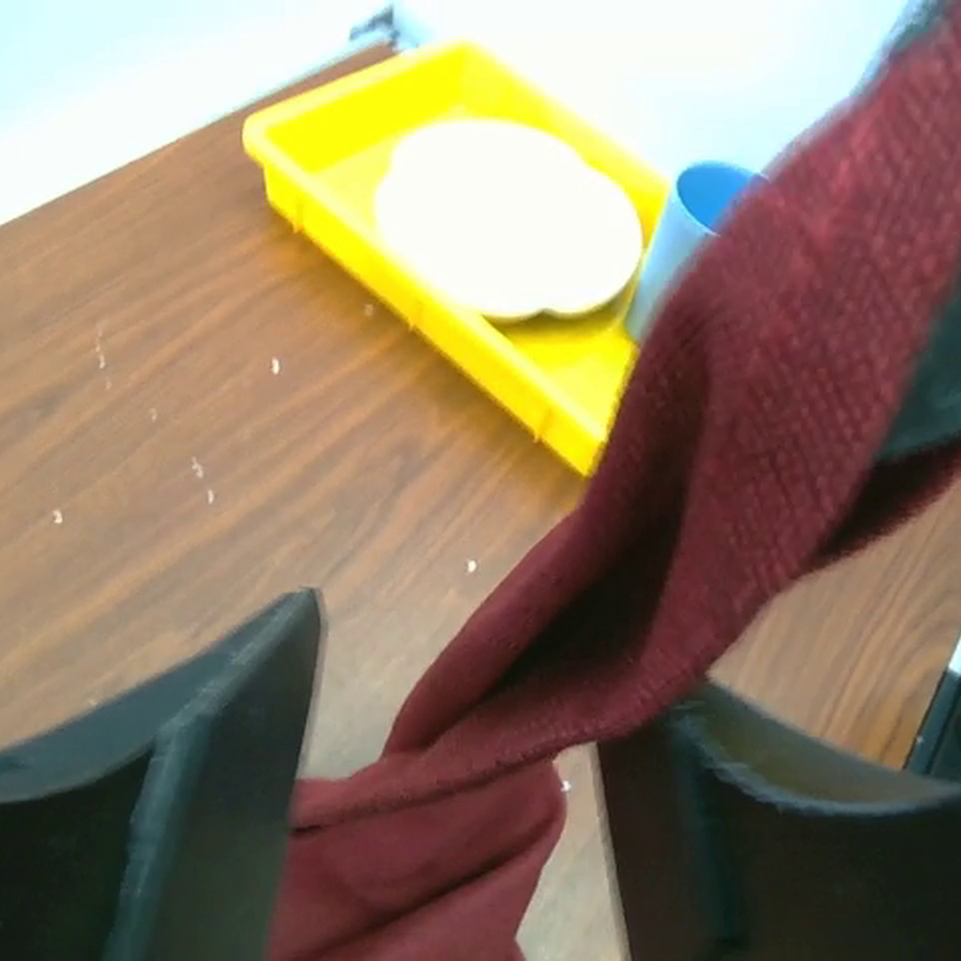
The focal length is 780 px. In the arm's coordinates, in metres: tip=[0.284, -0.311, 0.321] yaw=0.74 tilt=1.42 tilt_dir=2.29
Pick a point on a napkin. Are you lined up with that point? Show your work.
Napkin: pixel (701, 501)
Going straight down, the gripper lands at: (376, 836)
Gap right in the picture: about 0.010 m
Gap up in the picture: about -0.026 m, ignoring height (the point only appears above the landing spot because of the viewpoint)
Picture right, in the arm's axes = (cos(yaw), sin(yaw)) = (cos(0.74), sin(0.74)) = (0.738, 0.674)
Picture up, in the arm's axes = (-sin(yaw), cos(yaw)) = (-0.674, 0.738)
Move = gap right * picture right + gap up * picture up = 0.010 * (0.738, 0.674) + (-0.026) * (-0.674, 0.738) = (0.025, -0.012) m
New position = tip + move = (0.284, -0.311) + (0.025, -0.012) = (0.309, -0.323) m
Length of the move = sqrt(0.025^2 + (-0.012)^2) = 0.028 m
Lined up (within 0.02 m)? 0.028 >= 0.02, so no
